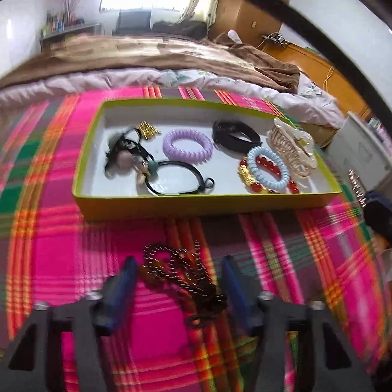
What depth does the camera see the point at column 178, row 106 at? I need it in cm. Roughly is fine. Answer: 22 centimeters
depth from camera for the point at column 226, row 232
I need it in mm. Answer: 152 millimeters
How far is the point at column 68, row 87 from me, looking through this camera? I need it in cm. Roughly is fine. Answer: 40 centimeters
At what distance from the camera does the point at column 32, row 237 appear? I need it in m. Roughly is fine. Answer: 0.11 meters
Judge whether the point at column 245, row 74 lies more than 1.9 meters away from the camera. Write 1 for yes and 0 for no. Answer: 0
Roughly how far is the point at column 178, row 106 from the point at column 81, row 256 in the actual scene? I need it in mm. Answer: 201 millimeters
